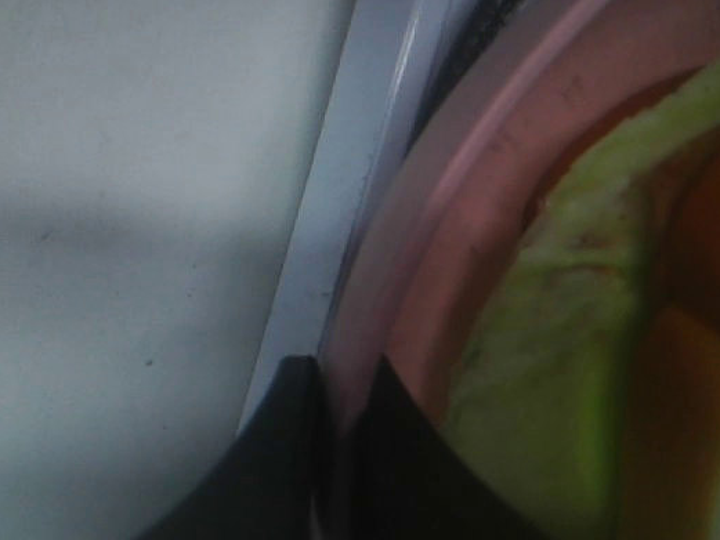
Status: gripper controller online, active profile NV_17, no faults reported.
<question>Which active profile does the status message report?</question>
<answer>NV_17</answer>
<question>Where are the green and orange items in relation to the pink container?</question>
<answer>Inside it</answer>
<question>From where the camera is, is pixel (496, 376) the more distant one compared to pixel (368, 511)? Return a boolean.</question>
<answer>true</answer>
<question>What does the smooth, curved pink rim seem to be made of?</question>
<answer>Plastic</answer>
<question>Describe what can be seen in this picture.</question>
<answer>A dim, blurry close-up shows part of a pink container holding green and orange items, beside a pale, speckled surface, with dark gripper tips at the bottom.</answer>
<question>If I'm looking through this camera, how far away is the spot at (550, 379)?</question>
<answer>144 millimetres</answer>
